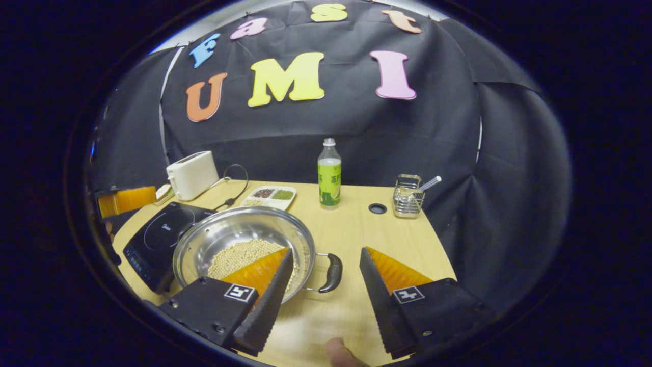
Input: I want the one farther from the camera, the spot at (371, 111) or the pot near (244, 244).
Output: the spot at (371, 111)
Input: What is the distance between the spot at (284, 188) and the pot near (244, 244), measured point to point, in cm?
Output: Roughly 29.6 centimeters in a straight line.
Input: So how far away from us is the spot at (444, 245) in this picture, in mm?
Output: Maybe 711 millimeters.
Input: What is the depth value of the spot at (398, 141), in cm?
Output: It's roughly 60.7 centimeters from the lens.
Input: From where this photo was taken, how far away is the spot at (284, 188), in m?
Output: About 0.568 meters.
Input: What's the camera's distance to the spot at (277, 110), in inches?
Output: Maybe 24.1 inches.
